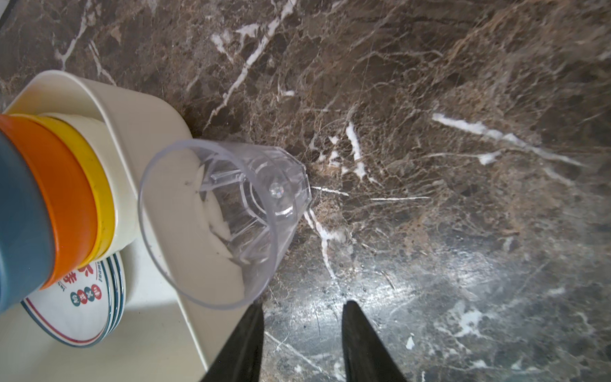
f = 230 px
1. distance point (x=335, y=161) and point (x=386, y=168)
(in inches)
1.5 in
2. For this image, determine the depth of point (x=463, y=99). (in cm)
14.3 cm
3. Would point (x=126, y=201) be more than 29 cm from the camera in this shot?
No
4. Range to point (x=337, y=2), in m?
0.152 m
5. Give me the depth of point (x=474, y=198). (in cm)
15.4 cm
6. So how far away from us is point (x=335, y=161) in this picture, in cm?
17.7 cm
